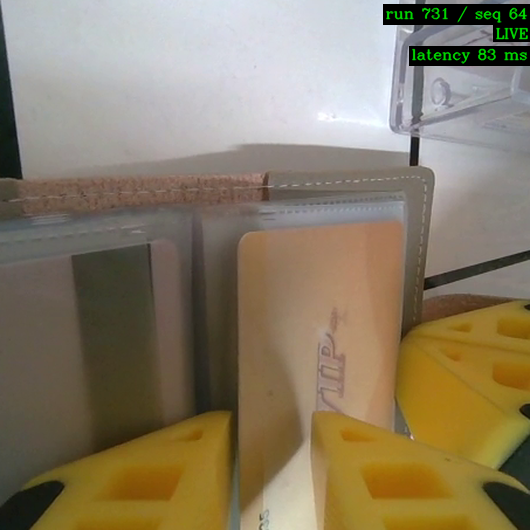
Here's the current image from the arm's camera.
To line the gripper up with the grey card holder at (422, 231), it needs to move 0.04 m right.
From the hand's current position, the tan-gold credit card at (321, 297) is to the right.
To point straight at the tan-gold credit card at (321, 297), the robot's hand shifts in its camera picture up.
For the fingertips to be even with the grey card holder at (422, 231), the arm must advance 0.06 m.
